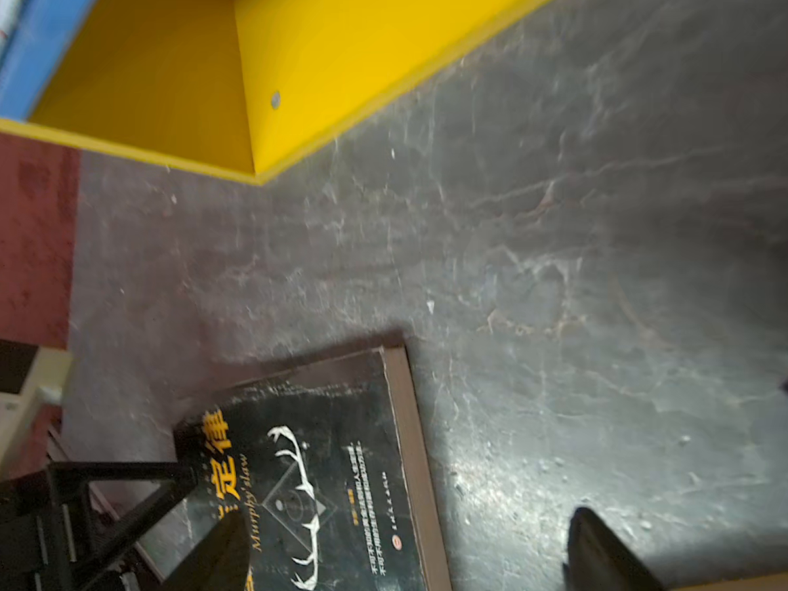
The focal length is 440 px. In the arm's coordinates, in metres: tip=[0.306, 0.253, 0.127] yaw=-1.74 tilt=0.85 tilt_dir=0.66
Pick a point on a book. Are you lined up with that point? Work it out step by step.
Book: at (305, 447)
Going straight down, the gripper lands at: (572, 434)
Offset right in the picture ≈ -0.149 m
Offset up in the picture ≈ -0.026 m
Picture right, in the arm's axes = (cos(yaw), sin(yaw)) = (cos(-1.74), sin(-1.74)) = (-0.168, -0.986)
Picture up, in the arm's axes = (-sin(yaw), cos(yaw)) = (0.986, -0.168)
Move = offset right × picture right + offset up × picture up = -0.149 × (-0.168, -0.986) + (-0.026) × (0.986, -0.168) = (-0.001, 0.151) m
Goal = tip + move = (0.306, 0.253) + (-0.001, 0.151) = (0.305, 0.404) m
Distance to move = √((-0.001)² + 0.151²) = 0.151 m
Lined up (within 0.02 m)? 0.151 ≥ 0.02, so no
